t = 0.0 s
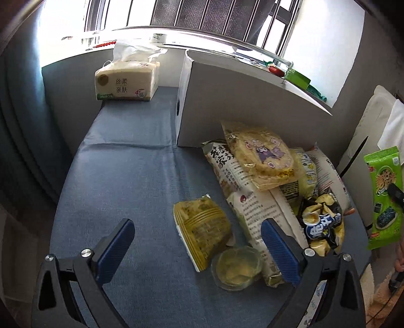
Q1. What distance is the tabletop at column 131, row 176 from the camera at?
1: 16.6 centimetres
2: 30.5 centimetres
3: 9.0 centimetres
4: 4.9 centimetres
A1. 1: 16.6 centimetres

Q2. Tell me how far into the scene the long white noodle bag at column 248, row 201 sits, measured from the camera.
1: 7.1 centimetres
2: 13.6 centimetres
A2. 2: 13.6 centimetres

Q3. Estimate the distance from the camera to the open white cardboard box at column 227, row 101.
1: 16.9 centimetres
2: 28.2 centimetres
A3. 1: 16.9 centimetres

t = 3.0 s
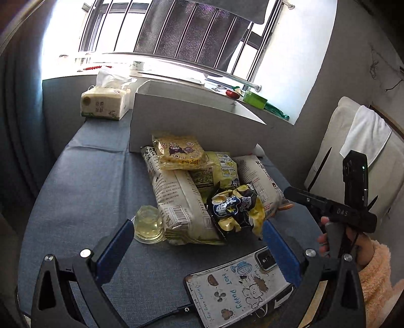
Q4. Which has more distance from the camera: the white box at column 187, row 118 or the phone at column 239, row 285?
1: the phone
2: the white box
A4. 2: the white box

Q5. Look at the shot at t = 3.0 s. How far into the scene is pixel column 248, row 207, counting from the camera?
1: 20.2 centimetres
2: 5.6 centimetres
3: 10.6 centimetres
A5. 1: 20.2 centimetres

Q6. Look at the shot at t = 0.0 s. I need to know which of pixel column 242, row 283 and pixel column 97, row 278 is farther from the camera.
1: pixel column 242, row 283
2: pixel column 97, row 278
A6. 1: pixel column 242, row 283

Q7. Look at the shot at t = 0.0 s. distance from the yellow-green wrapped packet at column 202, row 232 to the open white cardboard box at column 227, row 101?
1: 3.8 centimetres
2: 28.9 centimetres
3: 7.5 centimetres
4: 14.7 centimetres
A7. 4: 14.7 centimetres

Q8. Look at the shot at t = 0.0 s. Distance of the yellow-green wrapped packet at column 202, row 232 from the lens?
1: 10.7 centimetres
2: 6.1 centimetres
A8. 1: 10.7 centimetres

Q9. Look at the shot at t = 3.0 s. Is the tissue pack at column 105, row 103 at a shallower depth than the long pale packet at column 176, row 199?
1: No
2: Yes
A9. 1: No

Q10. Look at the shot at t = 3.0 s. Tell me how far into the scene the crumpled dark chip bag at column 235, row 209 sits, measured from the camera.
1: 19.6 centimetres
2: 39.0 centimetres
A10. 1: 19.6 centimetres

